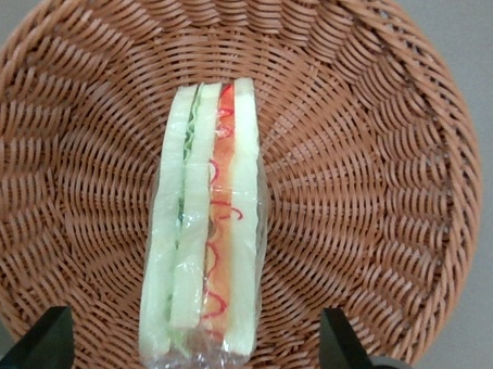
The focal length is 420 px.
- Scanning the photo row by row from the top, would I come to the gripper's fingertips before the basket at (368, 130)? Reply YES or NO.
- NO.
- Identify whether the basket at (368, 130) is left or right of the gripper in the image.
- Right.
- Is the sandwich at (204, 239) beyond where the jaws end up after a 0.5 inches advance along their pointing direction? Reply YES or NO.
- YES.
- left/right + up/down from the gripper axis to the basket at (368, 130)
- Right: 3.9 inches, then up: 2.6 inches.
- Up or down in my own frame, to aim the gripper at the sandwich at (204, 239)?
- Up.
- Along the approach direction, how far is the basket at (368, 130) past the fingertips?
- Approx. 4.4 inches.
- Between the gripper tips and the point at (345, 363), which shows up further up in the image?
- The gripper tips.
